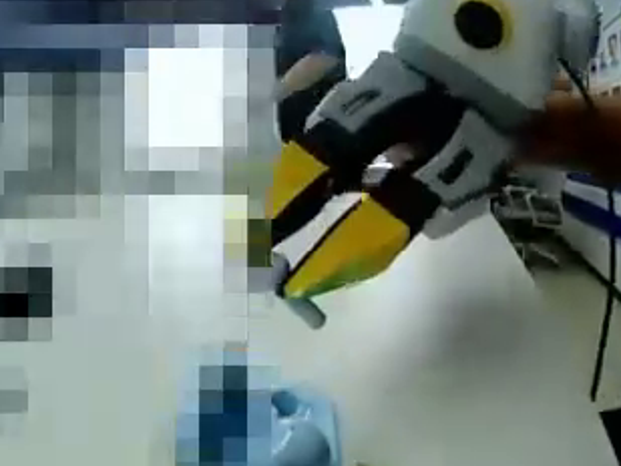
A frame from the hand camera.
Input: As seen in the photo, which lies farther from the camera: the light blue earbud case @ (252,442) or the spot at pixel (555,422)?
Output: the spot at pixel (555,422)
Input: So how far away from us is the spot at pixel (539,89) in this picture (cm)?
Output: roughly 15.6 centimetres
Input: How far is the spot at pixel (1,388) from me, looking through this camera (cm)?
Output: roughly 15.7 centimetres
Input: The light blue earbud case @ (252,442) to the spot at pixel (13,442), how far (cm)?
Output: roughly 11.4 centimetres
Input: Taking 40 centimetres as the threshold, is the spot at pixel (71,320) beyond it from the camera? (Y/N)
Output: N
